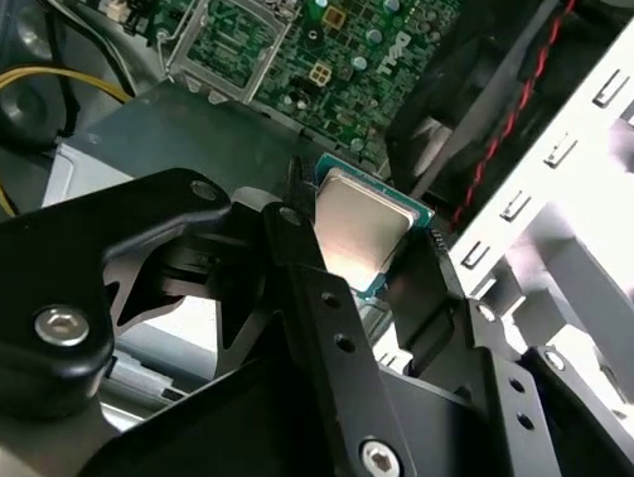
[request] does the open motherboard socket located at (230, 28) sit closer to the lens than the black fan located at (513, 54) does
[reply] no
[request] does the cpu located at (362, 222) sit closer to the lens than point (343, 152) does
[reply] yes
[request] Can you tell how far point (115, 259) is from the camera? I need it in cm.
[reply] 8.3 centimetres
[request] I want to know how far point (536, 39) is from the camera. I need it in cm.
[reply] 15.6 centimetres
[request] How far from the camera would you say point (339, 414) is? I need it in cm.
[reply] 6.7 centimetres
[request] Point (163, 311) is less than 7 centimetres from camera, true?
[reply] no
